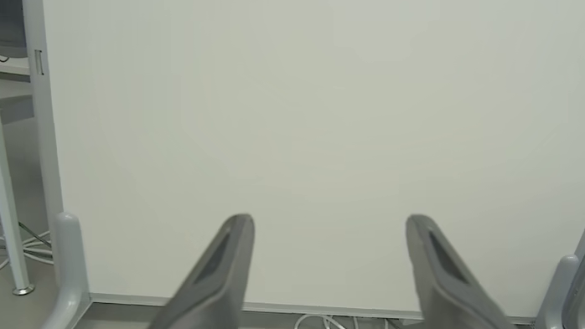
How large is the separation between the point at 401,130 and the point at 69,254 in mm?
619

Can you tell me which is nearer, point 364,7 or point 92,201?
point 364,7

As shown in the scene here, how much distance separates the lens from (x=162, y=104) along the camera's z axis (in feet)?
2.22

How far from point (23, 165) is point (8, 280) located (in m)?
0.69

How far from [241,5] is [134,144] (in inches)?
10.99

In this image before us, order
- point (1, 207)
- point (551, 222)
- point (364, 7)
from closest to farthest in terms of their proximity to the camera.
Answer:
point (364, 7) < point (551, 222) < point (1, 207)

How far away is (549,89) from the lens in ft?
2.11

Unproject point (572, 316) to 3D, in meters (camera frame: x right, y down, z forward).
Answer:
(0.606, 0.330, 0.795)

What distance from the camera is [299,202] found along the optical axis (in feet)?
2.38

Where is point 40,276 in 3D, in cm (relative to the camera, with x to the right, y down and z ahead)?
(-56.0, 25.3, 96.2)

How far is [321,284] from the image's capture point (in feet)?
2.57

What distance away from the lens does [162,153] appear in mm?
703

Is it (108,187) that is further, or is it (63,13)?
(108,187)

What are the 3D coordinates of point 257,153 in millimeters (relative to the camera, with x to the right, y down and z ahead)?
(-55, -17, 697)

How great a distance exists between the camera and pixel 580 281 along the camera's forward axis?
0.78m

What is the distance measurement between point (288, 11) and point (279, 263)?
0.44 m

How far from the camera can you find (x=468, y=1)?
605mm

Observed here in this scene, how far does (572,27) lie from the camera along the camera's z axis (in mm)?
610

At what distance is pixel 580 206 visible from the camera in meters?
0.71

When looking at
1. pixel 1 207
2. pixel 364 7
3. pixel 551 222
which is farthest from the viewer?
pixel 1 207

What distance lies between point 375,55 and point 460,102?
16.2 cm

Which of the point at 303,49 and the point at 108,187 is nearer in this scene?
the point at 303,49

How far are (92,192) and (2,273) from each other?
43.4 cm
